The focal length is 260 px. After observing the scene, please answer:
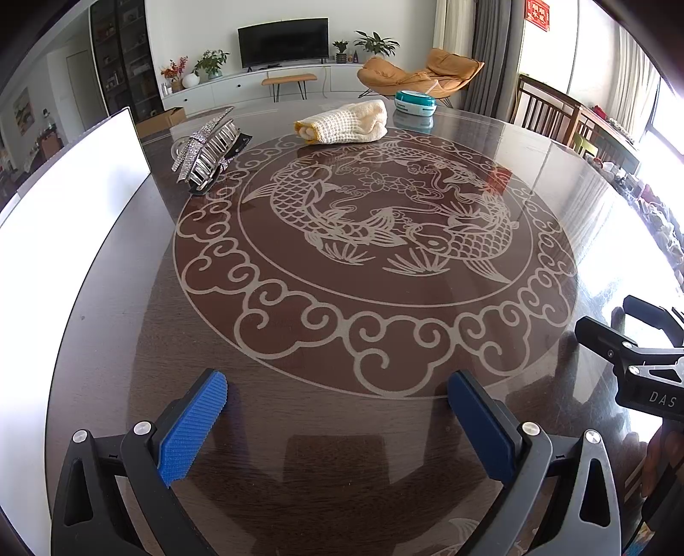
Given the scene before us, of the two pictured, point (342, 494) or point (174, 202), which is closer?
point (342, 494)

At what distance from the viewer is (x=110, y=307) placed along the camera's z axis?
13.9cm

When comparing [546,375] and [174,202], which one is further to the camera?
[174,202]

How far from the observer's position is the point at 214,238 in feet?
0.564

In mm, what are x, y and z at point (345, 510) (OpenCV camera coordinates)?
(4, 88, 82)

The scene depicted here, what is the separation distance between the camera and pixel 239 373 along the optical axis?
11.8cm

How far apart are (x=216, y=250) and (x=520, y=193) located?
29.9cm

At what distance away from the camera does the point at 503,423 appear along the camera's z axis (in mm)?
67

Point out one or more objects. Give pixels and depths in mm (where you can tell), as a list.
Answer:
- round teal-and-white case (415,103): 333 mm
- white flat-sided container (73,180)
- rolled cream waffle-weave cloth (344,122): 235 mm

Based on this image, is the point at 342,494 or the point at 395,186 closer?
the point at 342,494

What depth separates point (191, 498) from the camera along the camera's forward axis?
3.15 inches

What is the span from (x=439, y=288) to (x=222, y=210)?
0.562ft

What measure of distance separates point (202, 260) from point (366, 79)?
76.23 inches

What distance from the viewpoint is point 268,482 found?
8.9 centimetres

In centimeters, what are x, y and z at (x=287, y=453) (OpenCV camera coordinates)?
(-2.0, 6.7, 9.7)

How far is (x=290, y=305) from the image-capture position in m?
0.140

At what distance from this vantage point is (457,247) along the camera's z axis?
0.165 metres

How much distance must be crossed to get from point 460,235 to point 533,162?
0.297m
